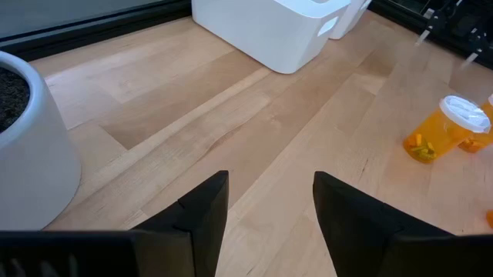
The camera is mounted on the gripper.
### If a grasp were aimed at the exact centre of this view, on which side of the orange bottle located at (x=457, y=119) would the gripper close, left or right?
Left.

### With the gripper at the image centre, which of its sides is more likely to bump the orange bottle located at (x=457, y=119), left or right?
Right.

